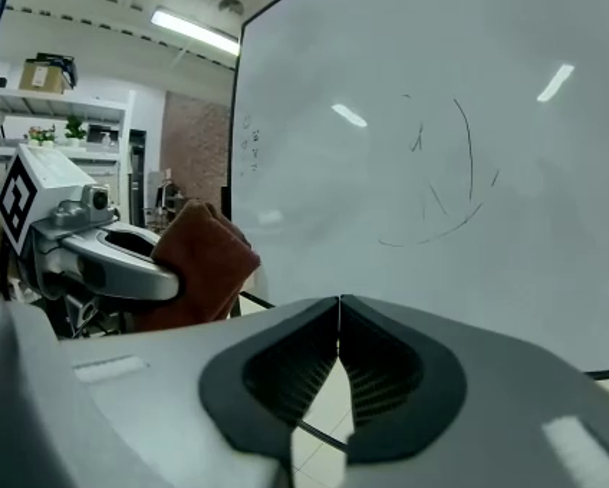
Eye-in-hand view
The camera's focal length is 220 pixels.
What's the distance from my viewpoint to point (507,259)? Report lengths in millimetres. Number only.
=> 246
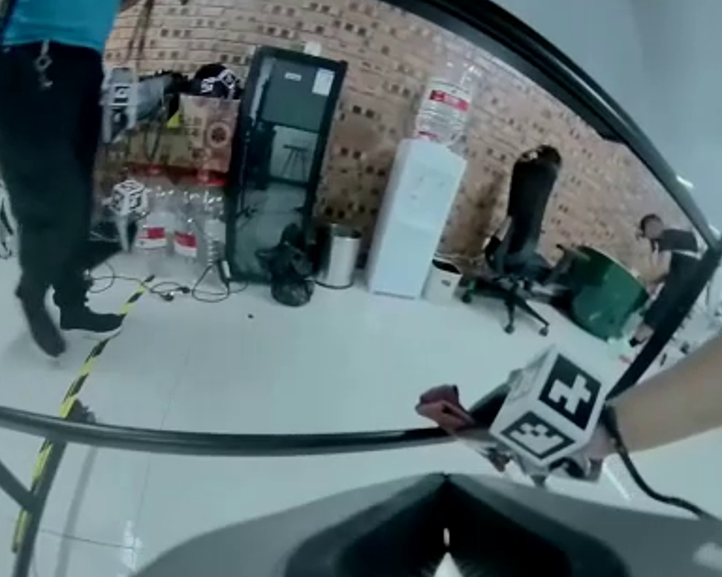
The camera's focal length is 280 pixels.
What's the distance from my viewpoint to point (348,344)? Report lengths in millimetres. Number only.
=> 1106
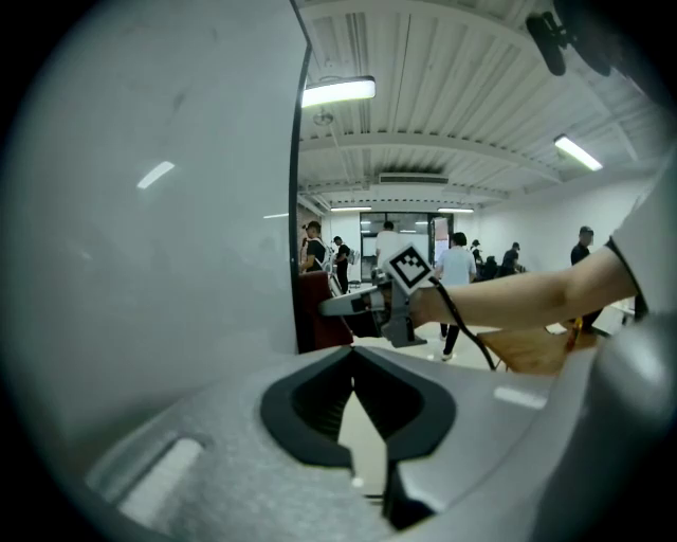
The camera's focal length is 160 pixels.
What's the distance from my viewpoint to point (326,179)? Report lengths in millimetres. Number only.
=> 3072
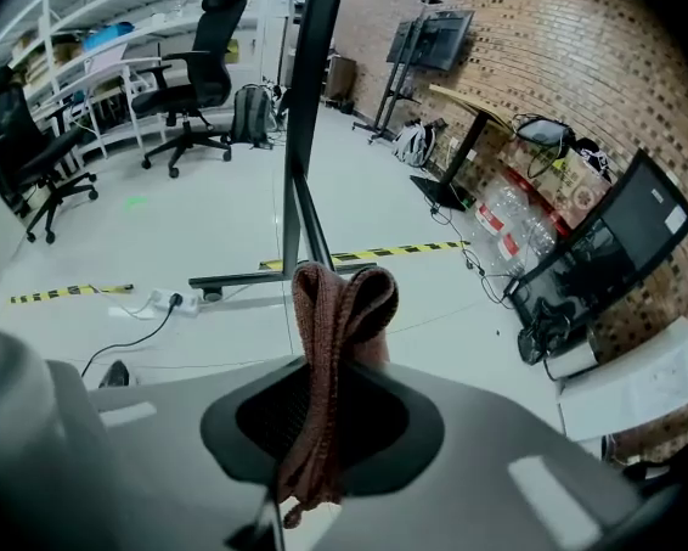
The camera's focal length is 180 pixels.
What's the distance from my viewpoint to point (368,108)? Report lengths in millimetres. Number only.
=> 2288
